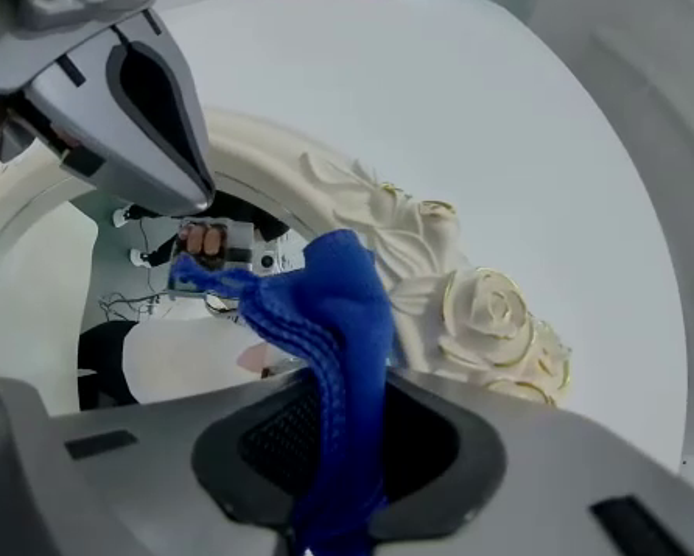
### Less than 20 cm between the lens and the blue cloth at [338, 330]?
Yes

### Along the viewing direction, how far away is the roses at [487, 318]?
10.0 cm

### From where this photo was taken, how far away is the surface at [557, 382]?
9.1 cm

### Depth estimate for the surface at [329, 369], please.
9.4 cm

